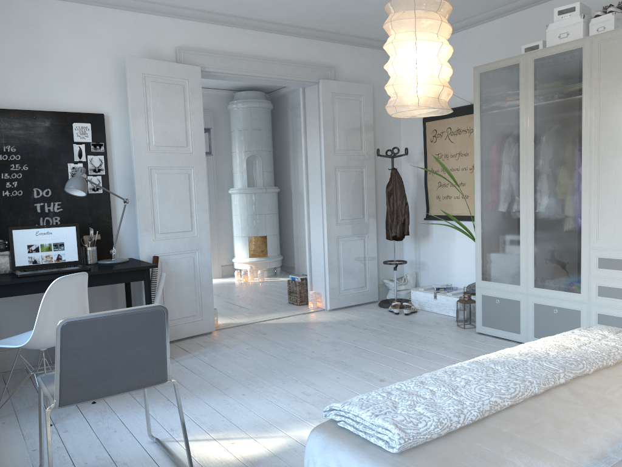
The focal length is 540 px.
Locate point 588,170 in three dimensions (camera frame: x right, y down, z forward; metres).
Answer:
(1.87, -0.49, 3.62)

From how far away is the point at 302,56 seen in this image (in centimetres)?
531

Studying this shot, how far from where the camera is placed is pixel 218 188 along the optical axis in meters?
8.16

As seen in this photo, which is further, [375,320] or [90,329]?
[375,320]

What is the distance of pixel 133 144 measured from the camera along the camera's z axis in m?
4.27

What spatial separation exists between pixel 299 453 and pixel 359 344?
1847mm

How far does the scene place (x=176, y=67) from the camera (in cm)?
450

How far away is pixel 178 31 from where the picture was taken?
4.61m

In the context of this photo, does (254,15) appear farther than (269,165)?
No

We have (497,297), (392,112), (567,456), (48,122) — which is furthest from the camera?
(497,297)

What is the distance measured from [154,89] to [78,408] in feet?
8.29

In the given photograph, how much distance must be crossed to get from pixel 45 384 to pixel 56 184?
7.26 feet

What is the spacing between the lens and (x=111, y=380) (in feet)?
7.08

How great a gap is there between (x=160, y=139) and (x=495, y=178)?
451 centimetres

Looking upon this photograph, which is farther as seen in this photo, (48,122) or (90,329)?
(48,122)

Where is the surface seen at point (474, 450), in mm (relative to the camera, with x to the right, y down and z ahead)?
(417, 531, 1379)

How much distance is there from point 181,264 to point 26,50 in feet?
6.54

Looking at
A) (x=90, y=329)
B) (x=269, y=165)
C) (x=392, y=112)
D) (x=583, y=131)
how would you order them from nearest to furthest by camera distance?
(x=90, y=329), (x=392, y=112), (x=583, y=131), (x=269, y=165)

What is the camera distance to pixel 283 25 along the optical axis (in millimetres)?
5076

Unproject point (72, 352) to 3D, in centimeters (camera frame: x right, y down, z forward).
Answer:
(-90, 41, 204)

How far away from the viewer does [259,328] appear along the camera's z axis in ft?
16.3

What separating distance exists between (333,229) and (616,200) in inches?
106

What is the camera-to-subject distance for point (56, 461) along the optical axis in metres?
2.55
